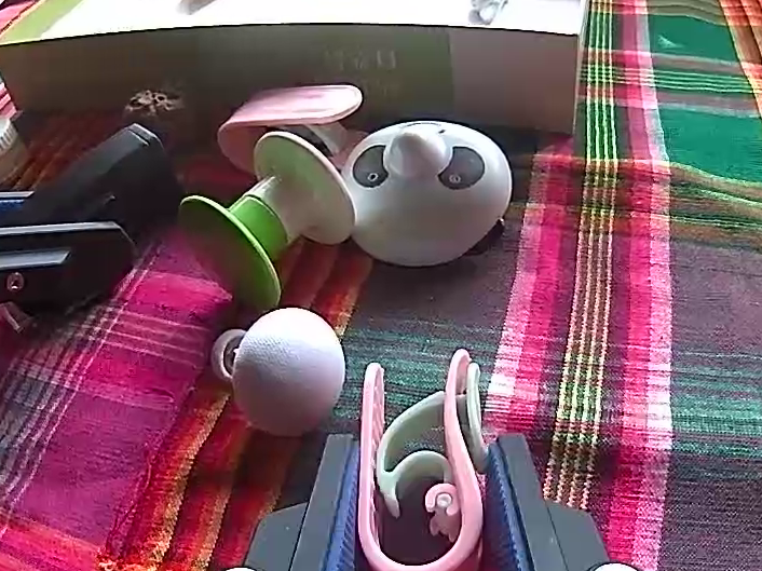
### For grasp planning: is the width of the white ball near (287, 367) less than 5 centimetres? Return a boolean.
true

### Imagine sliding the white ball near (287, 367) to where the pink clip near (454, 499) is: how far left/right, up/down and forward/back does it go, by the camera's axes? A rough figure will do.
3 centimetres to the right, 2 centimetres down and 2 centimetres back

